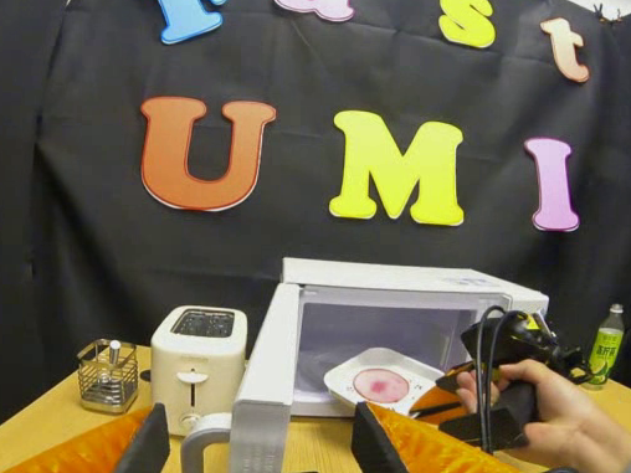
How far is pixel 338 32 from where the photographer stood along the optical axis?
0.869 m

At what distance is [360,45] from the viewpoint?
0.882m

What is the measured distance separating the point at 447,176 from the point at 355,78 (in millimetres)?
347

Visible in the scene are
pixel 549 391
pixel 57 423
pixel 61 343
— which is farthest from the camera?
pixel 61 343

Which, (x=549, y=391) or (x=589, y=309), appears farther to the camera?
(x=589, y=309)

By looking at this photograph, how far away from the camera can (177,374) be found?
16.70 inches

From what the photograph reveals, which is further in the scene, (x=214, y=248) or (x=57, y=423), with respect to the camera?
(x=214, y=248)

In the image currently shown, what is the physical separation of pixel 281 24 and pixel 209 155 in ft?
1.385

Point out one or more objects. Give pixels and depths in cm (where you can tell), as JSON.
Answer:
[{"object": "white microwave", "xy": [411, 284]}, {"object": "green bottle", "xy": [608, 344], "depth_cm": 58.9}, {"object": "white toaster", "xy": [198, 359], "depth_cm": 42.8}, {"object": "wire basket", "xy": [107, 374]}, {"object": "plate", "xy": [383, 381]}]

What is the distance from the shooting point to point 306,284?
0.489 meters

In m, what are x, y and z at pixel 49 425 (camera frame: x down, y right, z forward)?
(0.274, -0.330, 0.364)

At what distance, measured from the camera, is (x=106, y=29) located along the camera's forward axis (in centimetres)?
75.8

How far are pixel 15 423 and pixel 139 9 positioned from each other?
3.374 ft

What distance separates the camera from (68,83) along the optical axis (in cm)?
74.4

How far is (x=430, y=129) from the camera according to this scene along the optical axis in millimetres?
918

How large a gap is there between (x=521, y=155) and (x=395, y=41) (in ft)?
1.525

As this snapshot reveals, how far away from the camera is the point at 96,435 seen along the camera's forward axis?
0.106 meters

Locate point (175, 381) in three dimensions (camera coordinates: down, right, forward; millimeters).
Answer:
(199, -164, 425)
